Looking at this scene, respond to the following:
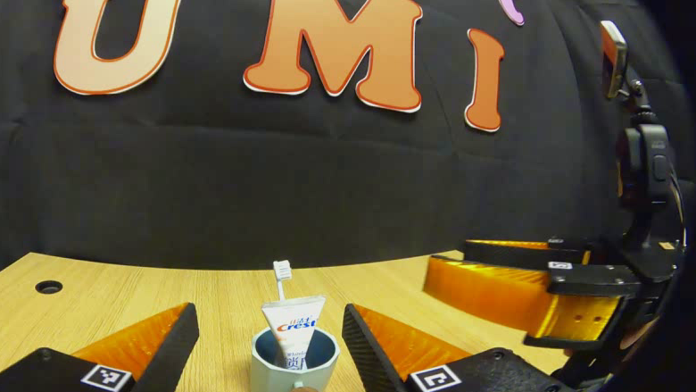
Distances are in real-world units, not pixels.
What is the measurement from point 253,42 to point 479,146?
63.7 centimetres

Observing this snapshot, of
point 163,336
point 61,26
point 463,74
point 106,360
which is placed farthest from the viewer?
point 463,74

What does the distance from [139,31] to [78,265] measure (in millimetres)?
608

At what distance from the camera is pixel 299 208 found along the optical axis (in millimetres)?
570

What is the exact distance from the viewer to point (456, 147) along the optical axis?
0.699 metres

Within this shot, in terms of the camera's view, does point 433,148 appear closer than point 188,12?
No

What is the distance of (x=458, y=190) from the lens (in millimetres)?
732

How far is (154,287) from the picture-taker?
18.11 inches

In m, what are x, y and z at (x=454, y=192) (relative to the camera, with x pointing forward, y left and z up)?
(0.728, -0.288, 0.008)

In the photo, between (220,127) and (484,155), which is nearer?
(220,127)

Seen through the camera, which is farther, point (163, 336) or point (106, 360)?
point (163, 336)

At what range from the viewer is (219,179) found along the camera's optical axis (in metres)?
0.493

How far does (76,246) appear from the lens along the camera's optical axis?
0.396m

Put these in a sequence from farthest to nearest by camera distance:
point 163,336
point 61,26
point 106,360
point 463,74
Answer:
point 463,74 → point 61,26 → point 163,336 → point 106,360

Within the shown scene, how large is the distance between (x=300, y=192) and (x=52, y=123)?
0.559 meters

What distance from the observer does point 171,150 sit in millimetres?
443

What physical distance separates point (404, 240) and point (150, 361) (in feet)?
2.184

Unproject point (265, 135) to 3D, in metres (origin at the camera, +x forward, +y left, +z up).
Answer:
(0.509, 0.152, 0.131)

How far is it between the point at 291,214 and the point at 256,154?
0.505ft

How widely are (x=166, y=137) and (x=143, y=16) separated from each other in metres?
0.303

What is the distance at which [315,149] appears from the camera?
1.819 feet

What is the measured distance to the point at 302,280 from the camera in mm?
606

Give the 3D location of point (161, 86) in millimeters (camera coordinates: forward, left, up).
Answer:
(405, 329, 234)
